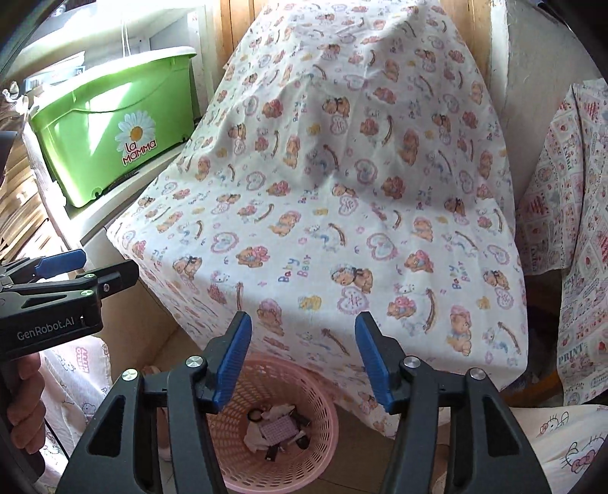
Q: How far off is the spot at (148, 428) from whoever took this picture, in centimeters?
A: 4.7
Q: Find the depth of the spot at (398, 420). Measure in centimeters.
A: 23.7
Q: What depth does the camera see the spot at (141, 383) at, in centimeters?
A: 5.8
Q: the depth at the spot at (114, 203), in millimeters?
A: 348
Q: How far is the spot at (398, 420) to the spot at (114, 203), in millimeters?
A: 615
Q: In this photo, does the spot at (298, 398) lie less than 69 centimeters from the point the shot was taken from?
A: yes
